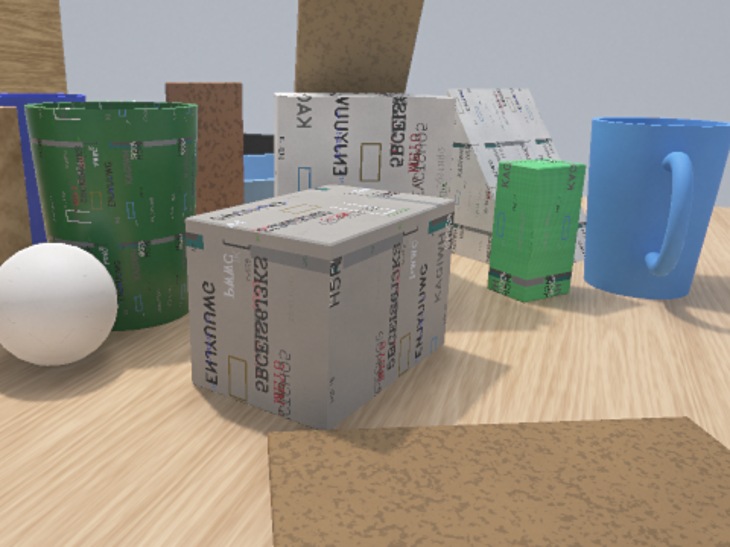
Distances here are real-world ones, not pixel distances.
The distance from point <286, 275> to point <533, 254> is 20.5 cm.
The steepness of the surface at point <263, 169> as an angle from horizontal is 90 deg.
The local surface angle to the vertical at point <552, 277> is 0 deg.
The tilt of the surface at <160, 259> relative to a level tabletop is 86 deg.
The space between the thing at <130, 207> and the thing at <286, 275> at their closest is 5.9 cm.
